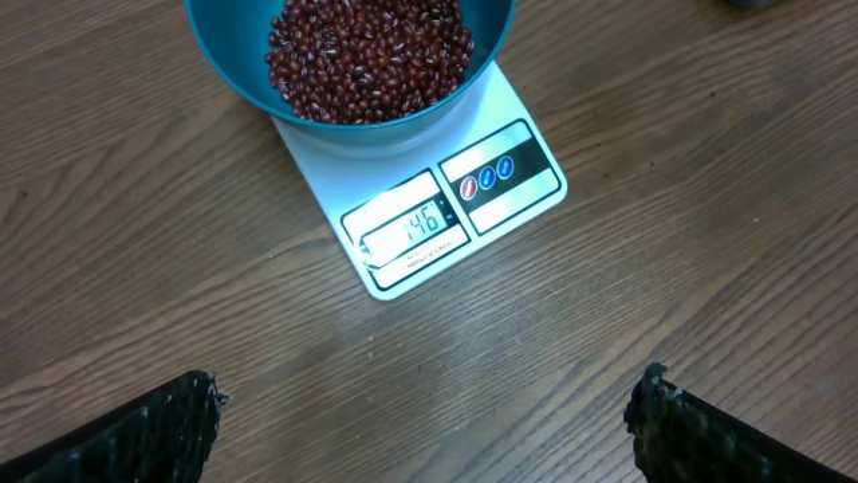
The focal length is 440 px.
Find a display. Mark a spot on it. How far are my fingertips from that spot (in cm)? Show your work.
Where the fingertips would meet: pixel (426, 396), depth ≈ 9.5 cm
Display: pixel (421, 223), depth ≈ 28.7 cm
Ahead = object depth - fingertip depth = 28.7 - 9.5 = 19.2 cm
Right of the fingertips ≈ -0.5 cm
Down from the fingertips ≈ -4.6 cm
Distance = sqrt(ahead^2 + right^2 + down^2) = sqrt(19.2^2 + (-0.5)^2 + (-4.6)^2) = 19.7 cm
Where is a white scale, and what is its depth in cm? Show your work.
Location: (424, 196)
Edge pixels: (326, 214), (523, 104)
Apparent span = sqrt((523 - 326)^2 + (214 - 104)^2) = 226 px
Real span ≈ 15.2 cm
Depth = focal length * real span / apparent span = 440 * 15.2 / 226 = 29.6 cm
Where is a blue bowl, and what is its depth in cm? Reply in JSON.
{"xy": [231, 22], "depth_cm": 24.6}
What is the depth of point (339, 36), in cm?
26.5
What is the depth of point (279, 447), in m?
0.28
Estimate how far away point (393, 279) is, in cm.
28.1
